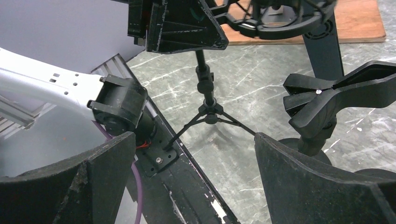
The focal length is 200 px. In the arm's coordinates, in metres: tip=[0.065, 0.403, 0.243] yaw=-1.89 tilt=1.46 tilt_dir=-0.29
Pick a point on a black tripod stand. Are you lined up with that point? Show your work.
Black tripod stand: pixel (207, 109)
Spot straight below the gripper: (234, 196)
Error right in the picture ≈ -0.027 m
Error up in the picture ≈ 0.130 m
Picture right, in the arm's axes = (cos(yaw), sin(yaw)) = (cos(-1.89), sin(-1.89)) = (-0.314, -0.949)
Picture up, in the arm's axes = (-sin(yaw), cos(yaw)) = (0.949, -0.314)
Move = error right · picture right + error up · picture up = -0.027 · (-0.314, -0.949) + 0.130 · (0.949, -0.314) = (0.132, -0.015) m
New position = tip + move = (0.065, 0.403) + (0.132, -0.015) = (0.197, 0.388) m
Distance to move = √(0.132² + (-0.015)²) = 0.133 m
Lined up (within 0.02 m)? 0.133 ≥ 0.02, so no
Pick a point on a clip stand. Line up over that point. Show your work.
Clip stand: pixel (327, 100)
Spot straight below the gripper: (234, 196)
Error right in the picture ≈ 0.097 m
Error up in the picture ≈ 0.021 m
Picture right, in the arm's axes = (cos(yaw), sin(yaw)) = (cos(-1.89), sin(-1.89)) = (-0.314, -0.949)
Picture up, in the arm's axes = (-sin(yaw), cos(yaw)) = (0.949, -0.314)
Move = error right · picture right + error up · picture up = 0.097 · (-0.314, -0.949) + 0.021 · (0.949, -0.314) = (-0.011, -0.099) m
New position = tip + move = (0.065, 0.403) + (-0.011, -0.099) = (0.054, 0.304) m
Distance to move = √((-0.011)² + (-0.099)²) = 0.100 m
Lined up to begin with (within 0.02 m)? 0.100 ≥ 0.02, so no
